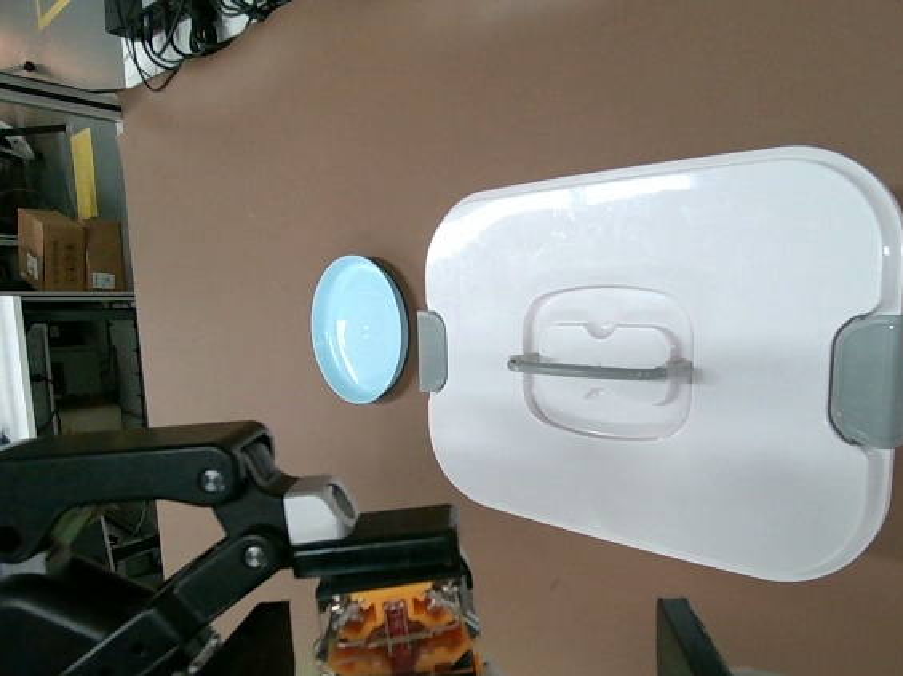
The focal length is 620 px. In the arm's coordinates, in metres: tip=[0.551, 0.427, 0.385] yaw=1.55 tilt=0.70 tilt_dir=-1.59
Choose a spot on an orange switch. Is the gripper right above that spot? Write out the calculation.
Orange switch: at (395, 638)
Spot straight below the gripper: (474, 611)
Error right in the picture ~ 0.001 m
Error up in the picture ~ 0.004 m
Picture right, in the arm's axes = (cos(yaw), sin(yaw)) = (cos(1.55), sin(1.55)) = (0.021, 1.000)
Picture up, in the arm's axes = (-sin(yaw), cos(yaw)) = (-1.000, 0.021)
Move = error right * picture right + error up * picture up = 0.001 * (0.021, 1.000) + 0.004 * (-1.000, 0.021) = (-0.004, 0.001) m
Goal = tip + move = (0.551, 0.427) + (-0.004, 0.001) = (0.547, 0.428) m
Length of the move = sqrt((-0.004)**2 + 0.001**2) = 0.004 m
Lined up (within 0.02 m)? 0.004 < 0.02, so yes
